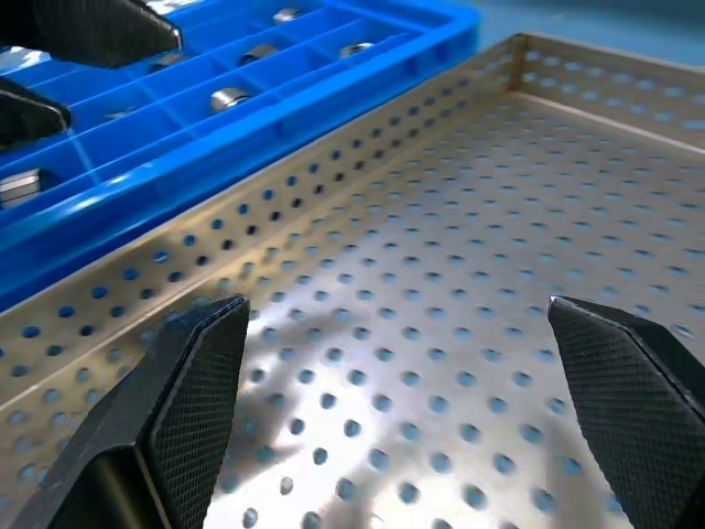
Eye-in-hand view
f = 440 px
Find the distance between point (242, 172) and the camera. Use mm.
223
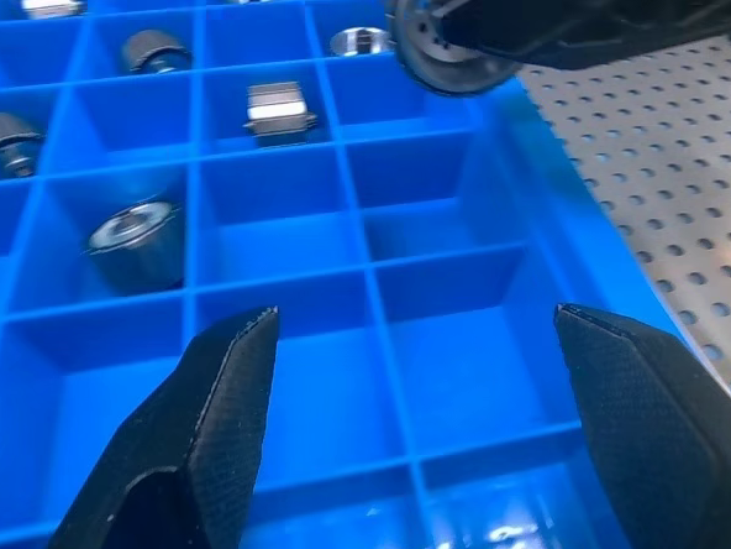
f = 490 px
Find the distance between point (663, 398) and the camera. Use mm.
68
